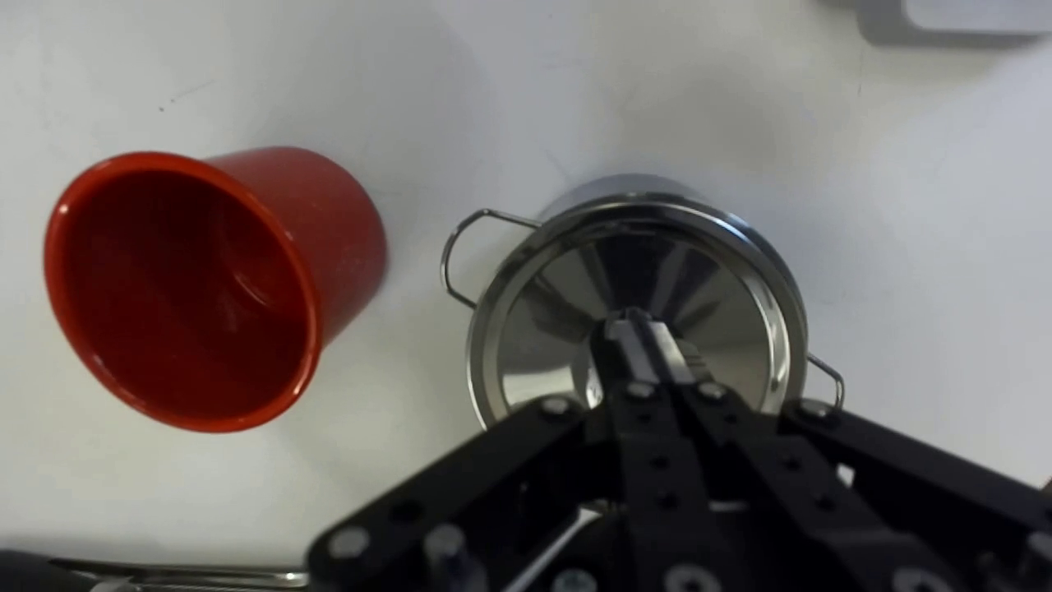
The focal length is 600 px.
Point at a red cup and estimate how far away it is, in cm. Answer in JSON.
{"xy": [217, 253], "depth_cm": 26.3}
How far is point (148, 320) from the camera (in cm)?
22.1
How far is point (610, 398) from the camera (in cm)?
12.7
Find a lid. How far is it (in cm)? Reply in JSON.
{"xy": [648, 252], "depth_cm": 17.3}
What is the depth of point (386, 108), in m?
0.237
